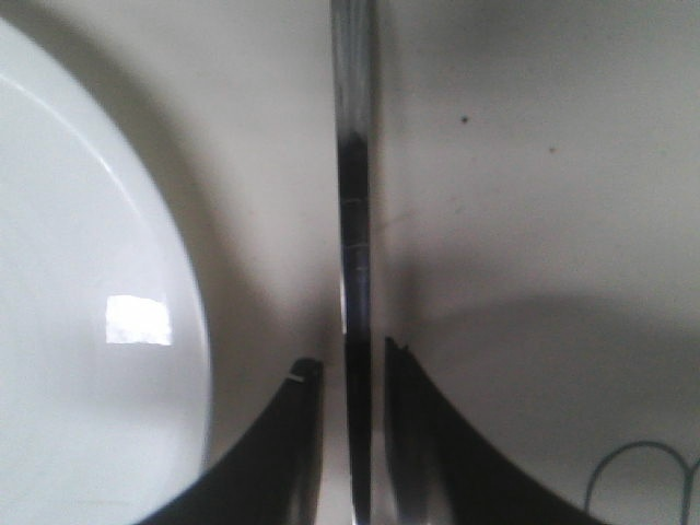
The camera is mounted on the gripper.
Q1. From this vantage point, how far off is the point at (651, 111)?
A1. approximately 12.4 cm

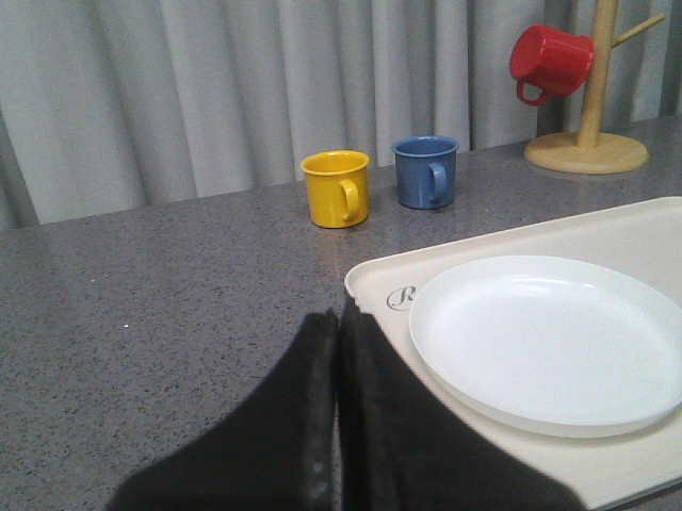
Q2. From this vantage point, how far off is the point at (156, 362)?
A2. approximately 39.3 cm

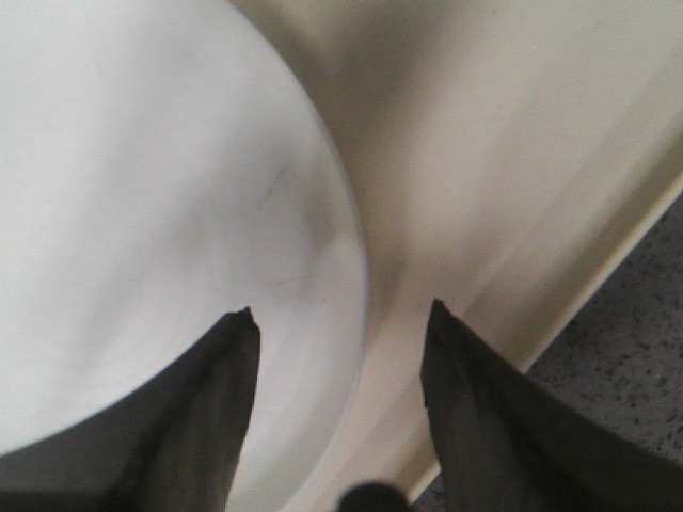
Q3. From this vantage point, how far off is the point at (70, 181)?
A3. approximately 15.2 cm

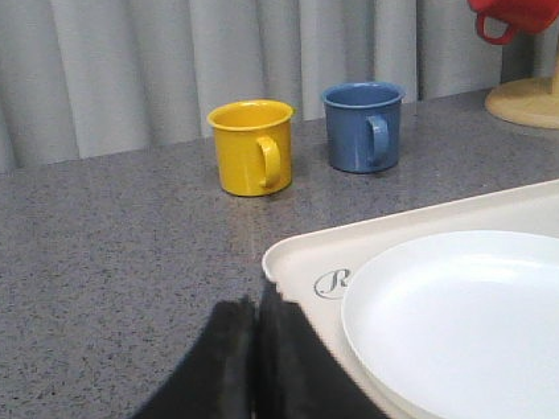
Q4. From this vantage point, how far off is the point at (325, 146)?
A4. approximately 68.7 cm

